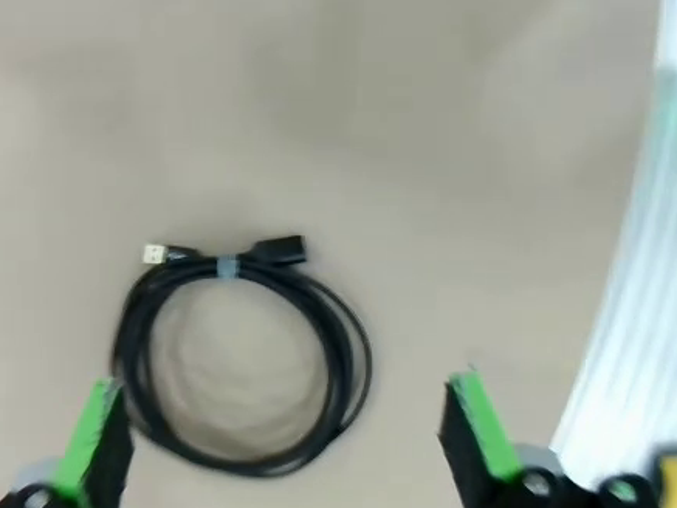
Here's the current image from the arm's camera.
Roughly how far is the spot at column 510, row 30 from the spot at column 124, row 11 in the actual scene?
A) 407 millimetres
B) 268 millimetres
B
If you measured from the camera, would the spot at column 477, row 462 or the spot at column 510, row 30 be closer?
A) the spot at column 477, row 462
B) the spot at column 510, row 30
A
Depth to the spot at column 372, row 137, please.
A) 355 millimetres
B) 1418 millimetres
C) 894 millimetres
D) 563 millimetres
A
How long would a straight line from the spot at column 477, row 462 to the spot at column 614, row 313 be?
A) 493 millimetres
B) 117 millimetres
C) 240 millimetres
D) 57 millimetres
A
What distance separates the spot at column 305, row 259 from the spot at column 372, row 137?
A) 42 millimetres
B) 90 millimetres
B
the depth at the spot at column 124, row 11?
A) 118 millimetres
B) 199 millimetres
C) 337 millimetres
C
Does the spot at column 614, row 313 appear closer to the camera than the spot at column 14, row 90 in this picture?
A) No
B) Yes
A
